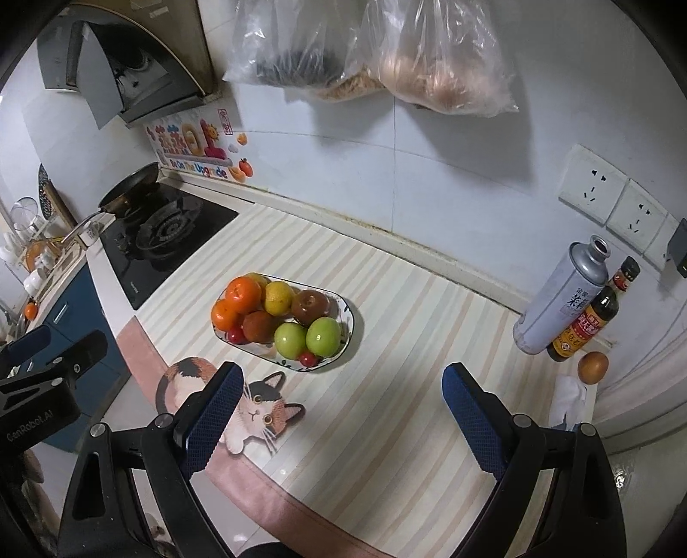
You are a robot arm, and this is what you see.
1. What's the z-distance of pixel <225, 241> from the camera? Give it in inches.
The depth is 25.5 in.
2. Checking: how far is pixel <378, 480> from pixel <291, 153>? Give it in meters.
Roughly 0.637 m.
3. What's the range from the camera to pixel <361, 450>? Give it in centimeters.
I'd say 34.1 cm.
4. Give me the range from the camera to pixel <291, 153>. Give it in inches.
Approximately 20.6 in.
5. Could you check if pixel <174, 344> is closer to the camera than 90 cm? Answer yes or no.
Yes.
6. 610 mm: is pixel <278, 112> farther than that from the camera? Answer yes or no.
No.
